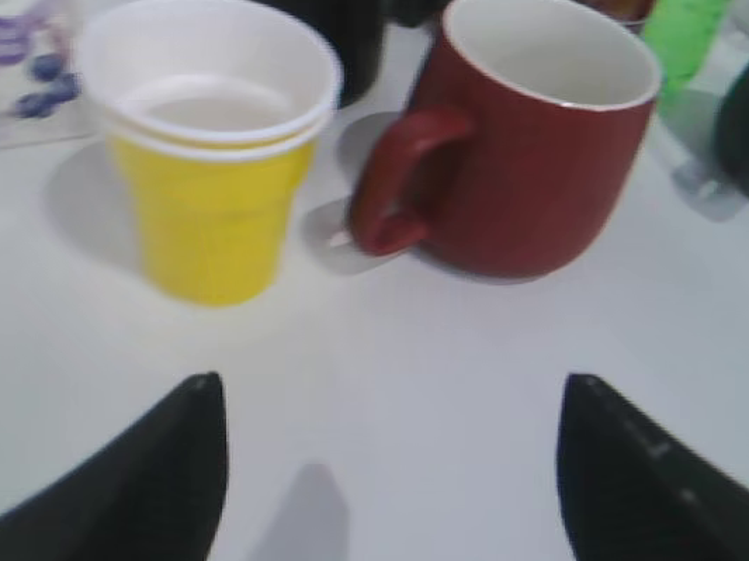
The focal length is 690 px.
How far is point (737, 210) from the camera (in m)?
0.330
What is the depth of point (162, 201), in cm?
19.7
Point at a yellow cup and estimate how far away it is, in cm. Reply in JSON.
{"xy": [210, 151], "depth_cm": 17.9}
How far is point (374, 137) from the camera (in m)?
0.322
